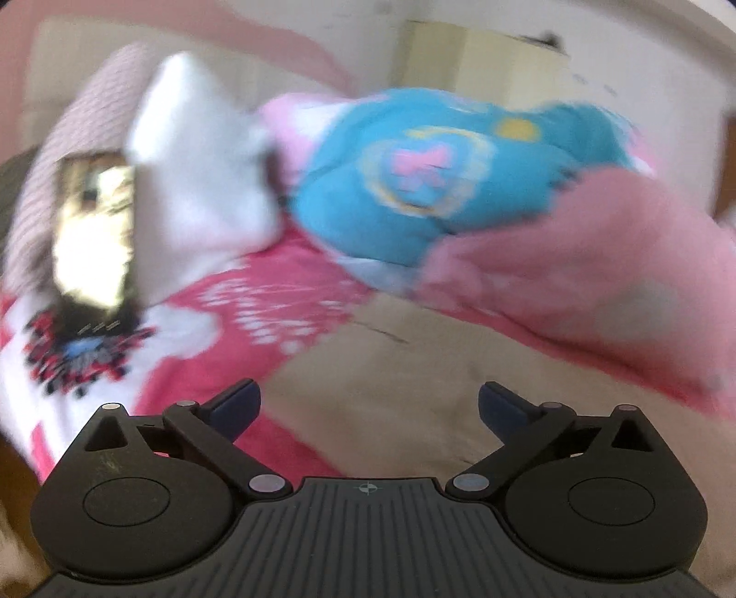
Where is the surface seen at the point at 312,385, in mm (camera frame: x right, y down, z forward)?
(-36, 51, 214)

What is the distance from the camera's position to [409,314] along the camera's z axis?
0.294 m

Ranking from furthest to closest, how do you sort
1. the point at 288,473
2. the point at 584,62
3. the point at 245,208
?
the point at 584,62
the point at 245,208
the point at 288,473

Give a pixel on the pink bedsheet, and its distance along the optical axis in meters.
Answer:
(257, 322), 0.275 meters

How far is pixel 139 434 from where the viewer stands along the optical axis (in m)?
0.070

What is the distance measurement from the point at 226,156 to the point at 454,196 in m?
0.266

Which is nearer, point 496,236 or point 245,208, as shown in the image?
point 496,236

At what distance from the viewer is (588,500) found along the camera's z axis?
0.160 feet

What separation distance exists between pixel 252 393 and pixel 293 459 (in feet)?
0.191

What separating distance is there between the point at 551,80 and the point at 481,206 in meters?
2.026

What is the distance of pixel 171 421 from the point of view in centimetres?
7.9

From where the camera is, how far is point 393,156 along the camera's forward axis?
301mm

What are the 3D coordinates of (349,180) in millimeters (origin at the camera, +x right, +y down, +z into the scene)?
(-20, -131, 344)

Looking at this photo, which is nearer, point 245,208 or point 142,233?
point 142,233

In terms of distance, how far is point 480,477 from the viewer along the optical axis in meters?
0.064

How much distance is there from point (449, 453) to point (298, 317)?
0.168 m

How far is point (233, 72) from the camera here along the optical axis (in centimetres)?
67.1

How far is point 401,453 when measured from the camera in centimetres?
17.6
